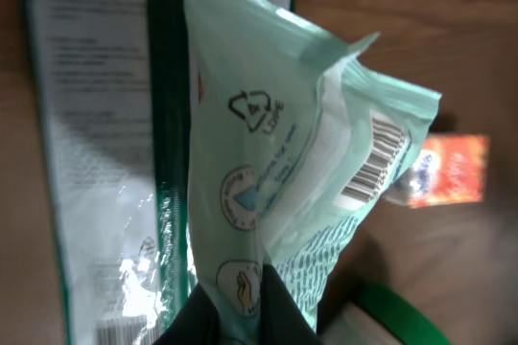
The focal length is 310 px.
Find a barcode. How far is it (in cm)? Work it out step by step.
Pixel: (126, 331)
Edges: (96, 330), (160, 330)
Size in the image = 160 - 96 = 64 px
Actual size ≈ 3.6 cm
Depth = focal length × actual size / size in the image = 310 × 3.6 / 64 = 17.4 cm
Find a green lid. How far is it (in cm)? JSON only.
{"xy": [377, 300], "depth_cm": 22.1}
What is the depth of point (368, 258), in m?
0.252
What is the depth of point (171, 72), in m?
0.158
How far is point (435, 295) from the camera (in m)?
0.291
